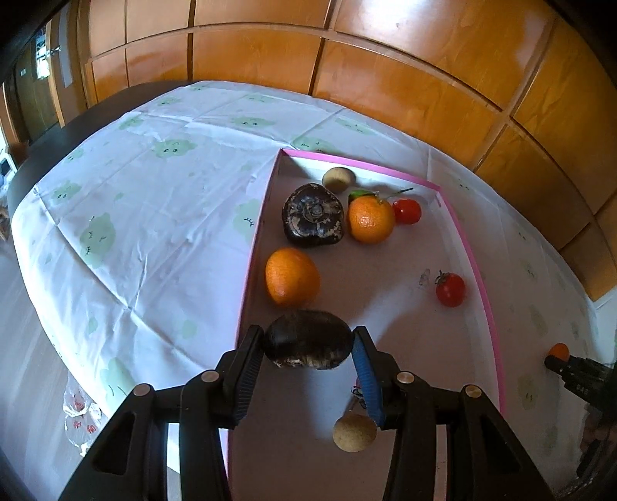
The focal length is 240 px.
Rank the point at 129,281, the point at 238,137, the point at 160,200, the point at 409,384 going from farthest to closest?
the point at 238,137 → the point at 160,200 → the point at 129,281 → the point at 409,384

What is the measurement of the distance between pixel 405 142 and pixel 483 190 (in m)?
0.182

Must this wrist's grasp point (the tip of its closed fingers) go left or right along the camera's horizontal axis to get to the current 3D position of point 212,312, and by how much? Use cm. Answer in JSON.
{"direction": "left", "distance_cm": 6.3}

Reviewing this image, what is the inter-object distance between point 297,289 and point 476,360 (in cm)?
16.6

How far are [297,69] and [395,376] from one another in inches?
22.27

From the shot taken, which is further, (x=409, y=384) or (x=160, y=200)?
(x=160, y=200)

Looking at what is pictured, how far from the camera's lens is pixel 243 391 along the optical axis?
74mm

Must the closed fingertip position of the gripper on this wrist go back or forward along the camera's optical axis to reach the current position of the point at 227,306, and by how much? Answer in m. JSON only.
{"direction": "forward", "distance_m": 0.023}

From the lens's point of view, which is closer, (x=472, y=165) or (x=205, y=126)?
(x=205, y=126)

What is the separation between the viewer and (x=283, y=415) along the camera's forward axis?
12.1cm

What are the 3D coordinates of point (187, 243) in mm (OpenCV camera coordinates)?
(-96, -20, 175)

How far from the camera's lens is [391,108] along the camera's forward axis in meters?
0.382

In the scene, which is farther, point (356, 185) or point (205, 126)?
point (205, 126)

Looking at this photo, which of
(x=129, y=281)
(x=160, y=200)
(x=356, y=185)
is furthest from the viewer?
(x=356, y=185)

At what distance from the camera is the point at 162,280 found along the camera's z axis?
0.502ft

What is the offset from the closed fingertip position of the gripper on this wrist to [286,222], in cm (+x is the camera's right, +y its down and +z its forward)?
(-1.4, -6.8, 4.3)

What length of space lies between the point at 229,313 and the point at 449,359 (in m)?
0.173

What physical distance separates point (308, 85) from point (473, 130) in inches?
14.32

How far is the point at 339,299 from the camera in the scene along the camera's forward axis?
0.169 metres

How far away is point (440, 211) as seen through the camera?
0.233 metres

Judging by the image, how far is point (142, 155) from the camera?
23.0 centimetres

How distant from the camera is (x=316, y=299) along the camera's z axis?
0.542ft

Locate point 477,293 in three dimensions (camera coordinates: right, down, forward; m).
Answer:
(0.151, 0.022, 0.169)

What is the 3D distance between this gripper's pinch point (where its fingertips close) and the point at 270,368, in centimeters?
3.4

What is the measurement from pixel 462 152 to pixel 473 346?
0.424 metres

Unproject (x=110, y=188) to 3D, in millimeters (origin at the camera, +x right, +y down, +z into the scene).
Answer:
(-228, -93, 194)

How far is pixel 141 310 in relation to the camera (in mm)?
137
